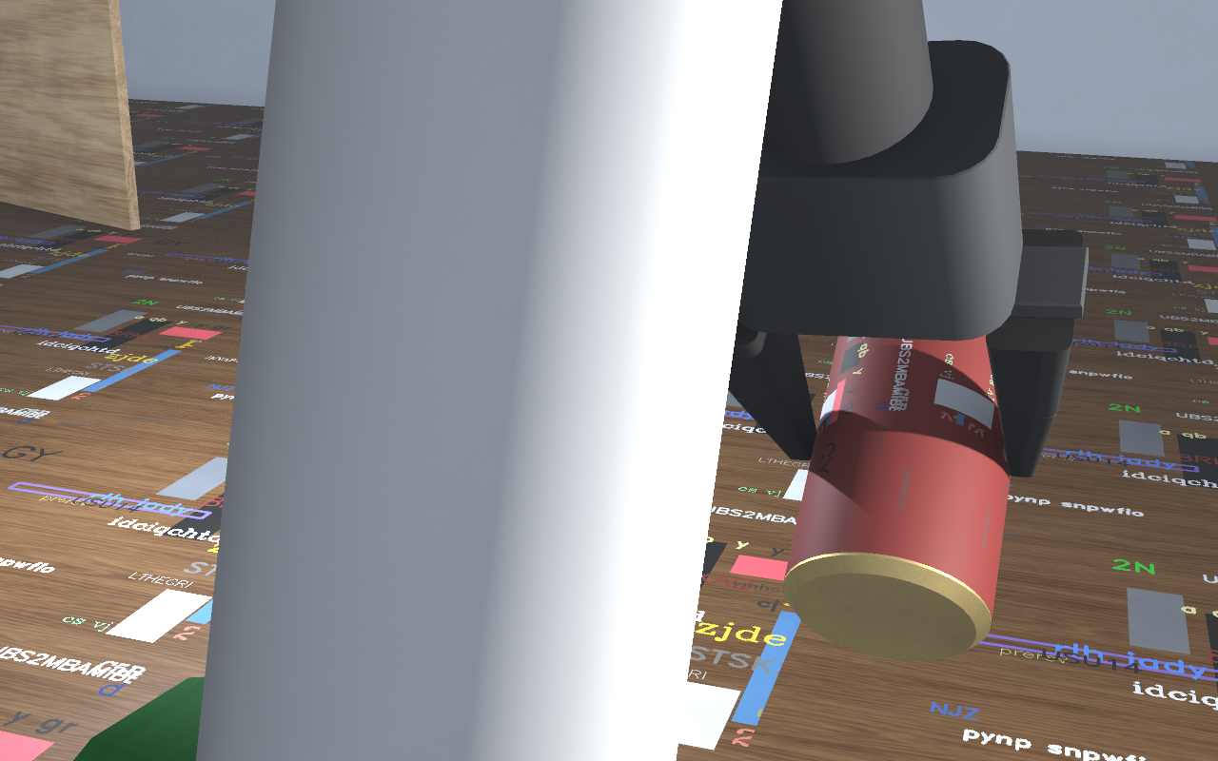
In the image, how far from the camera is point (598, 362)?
19.6cm

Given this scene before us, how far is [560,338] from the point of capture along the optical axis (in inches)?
7.63

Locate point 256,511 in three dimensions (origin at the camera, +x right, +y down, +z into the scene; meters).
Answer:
(-0.052, 0.019, 0.207)

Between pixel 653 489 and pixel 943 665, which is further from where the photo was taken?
pixel 943 665

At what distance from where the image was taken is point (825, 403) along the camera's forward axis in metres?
0.483

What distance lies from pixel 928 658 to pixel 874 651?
0.057ft

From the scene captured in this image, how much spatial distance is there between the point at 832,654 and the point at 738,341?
1.290 ft

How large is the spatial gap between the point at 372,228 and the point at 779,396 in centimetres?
26.7

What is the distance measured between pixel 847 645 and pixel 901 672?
0.967 ft

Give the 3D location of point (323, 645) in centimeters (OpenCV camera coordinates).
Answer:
(-4.1, 3.8, 19.9)

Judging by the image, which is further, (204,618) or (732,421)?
(732,421)

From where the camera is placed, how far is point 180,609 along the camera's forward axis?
2.634ft

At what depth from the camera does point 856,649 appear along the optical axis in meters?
0.468

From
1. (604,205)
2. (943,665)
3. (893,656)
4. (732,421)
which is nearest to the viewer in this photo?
(604,205)

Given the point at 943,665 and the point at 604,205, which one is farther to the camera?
the point at 943,665

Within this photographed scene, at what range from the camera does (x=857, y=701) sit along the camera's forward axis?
71.6cm

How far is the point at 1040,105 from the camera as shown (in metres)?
2.417

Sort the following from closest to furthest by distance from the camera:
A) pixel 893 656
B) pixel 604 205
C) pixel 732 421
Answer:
pixel 604 205, pixel 893 656, pixel 732 421

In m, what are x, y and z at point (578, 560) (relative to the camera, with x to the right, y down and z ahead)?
(-0.004, 0.026, 0.199)

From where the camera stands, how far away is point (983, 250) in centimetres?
35.4

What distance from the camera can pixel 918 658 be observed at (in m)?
0.462

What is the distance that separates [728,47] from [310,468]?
0.085 metres

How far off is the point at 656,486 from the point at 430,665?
1.63 inches
